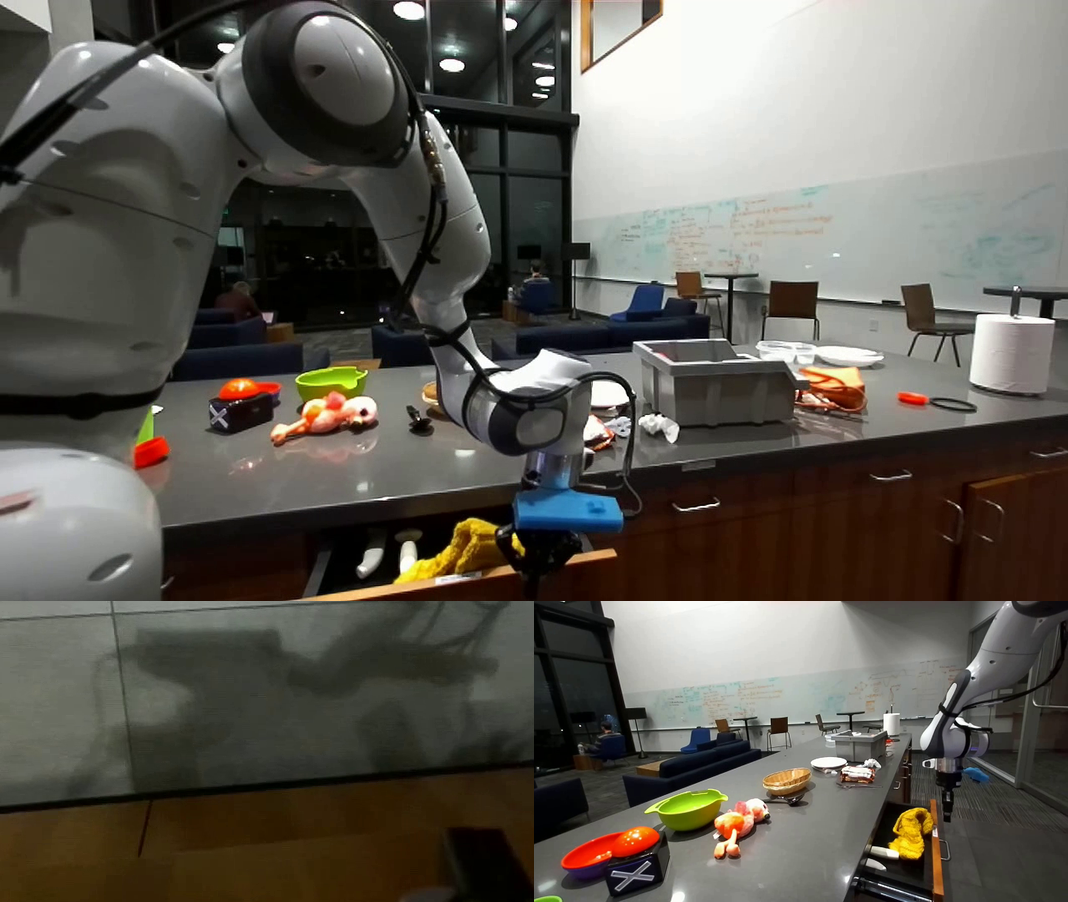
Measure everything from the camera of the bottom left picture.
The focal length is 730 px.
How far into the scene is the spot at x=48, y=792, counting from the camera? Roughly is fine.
approx. 117 centimeters

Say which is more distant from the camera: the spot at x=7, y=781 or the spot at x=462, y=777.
the spot at x=7, y=781

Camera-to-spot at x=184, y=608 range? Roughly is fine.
approx. 110 centimeters

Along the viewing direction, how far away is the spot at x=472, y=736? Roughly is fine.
approx. 111 centimeters

